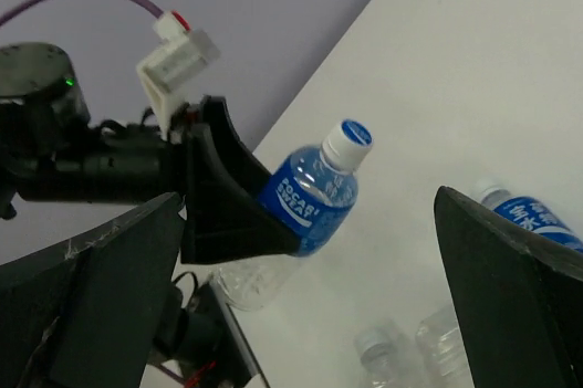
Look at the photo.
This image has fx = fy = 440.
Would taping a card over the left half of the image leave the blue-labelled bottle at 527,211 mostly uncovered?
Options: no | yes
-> yes
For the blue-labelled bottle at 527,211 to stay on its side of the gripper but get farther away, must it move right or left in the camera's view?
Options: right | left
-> right
